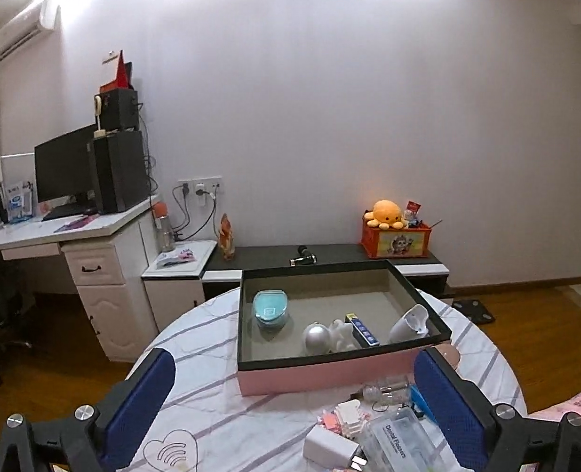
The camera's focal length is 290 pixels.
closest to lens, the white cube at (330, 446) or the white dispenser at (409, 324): The white cube
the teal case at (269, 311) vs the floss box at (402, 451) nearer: The floss box
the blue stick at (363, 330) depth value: 398mm
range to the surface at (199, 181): 1468mm
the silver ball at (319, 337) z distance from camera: 363mm
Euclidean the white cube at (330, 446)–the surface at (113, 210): 1317mm
